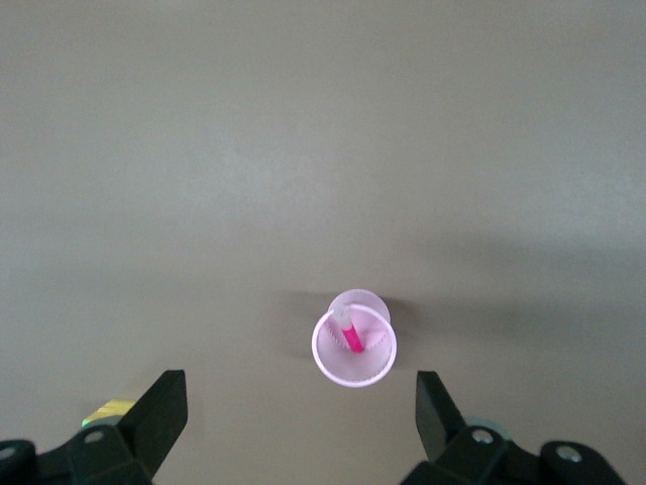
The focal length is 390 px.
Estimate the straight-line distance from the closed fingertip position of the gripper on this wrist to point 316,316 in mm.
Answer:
351

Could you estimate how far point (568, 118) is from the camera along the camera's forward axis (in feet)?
1.494

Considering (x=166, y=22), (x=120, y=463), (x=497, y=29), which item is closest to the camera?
(x=120, y=463)

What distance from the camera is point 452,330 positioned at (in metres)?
0.493

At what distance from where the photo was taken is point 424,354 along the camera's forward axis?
1.641ft

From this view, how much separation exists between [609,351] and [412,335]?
23.7 centimetres

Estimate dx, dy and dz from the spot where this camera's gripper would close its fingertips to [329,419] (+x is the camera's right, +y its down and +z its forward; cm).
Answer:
(1.5, 17.0, 36.0)

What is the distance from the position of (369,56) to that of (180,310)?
0.415 m

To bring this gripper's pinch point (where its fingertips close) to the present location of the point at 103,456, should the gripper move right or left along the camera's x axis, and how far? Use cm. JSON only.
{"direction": "left", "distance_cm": 4.5}

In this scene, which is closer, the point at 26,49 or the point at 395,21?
the point at 395,21

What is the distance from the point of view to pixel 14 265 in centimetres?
56.4

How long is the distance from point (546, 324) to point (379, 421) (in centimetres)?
24.6

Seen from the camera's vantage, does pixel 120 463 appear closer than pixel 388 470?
Yes

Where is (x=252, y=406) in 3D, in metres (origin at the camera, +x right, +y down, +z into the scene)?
(-0.101, 0.220, 0.537)

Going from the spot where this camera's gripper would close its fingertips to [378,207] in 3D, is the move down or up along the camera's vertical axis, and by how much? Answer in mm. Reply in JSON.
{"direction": "up", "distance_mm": 111}

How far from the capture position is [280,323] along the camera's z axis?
521 millimetres

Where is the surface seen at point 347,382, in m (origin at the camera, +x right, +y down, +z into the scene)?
(0.023, 0.145, 0.419)

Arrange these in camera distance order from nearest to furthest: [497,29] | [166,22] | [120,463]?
[120,463] < [497,29] < [166,22]

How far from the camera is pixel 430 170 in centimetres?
48.0

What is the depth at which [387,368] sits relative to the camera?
0.411 m

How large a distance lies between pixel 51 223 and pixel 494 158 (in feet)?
1.976

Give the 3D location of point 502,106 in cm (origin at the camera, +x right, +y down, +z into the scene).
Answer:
(21.0, -16.7, 46.3)

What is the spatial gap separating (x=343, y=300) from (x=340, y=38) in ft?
1.058

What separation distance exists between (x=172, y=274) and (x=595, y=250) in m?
0.538

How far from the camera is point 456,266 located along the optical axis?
48.6 centimetres

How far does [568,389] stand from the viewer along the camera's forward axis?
48.2 cm

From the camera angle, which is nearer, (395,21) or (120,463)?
(120,463)
